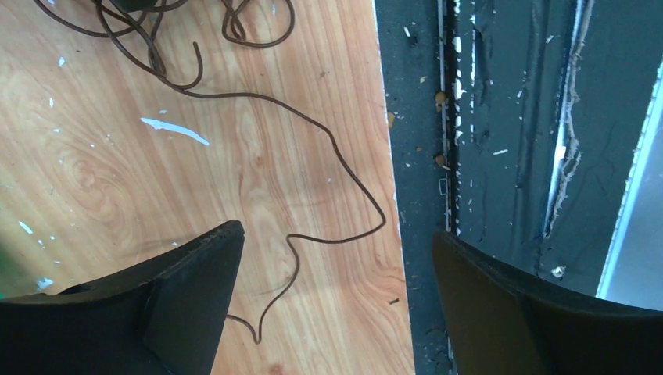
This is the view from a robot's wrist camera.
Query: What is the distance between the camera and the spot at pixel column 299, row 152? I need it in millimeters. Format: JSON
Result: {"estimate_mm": 189}
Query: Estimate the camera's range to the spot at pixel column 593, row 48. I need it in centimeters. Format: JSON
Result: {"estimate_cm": 17.8}
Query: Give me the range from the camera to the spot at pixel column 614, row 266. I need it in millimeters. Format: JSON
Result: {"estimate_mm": 265}
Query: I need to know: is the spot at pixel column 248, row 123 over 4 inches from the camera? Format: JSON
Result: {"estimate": true}
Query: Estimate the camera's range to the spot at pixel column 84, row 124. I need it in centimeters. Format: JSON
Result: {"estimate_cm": 16.6}
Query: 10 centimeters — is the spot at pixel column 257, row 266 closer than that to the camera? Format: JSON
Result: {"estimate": false}
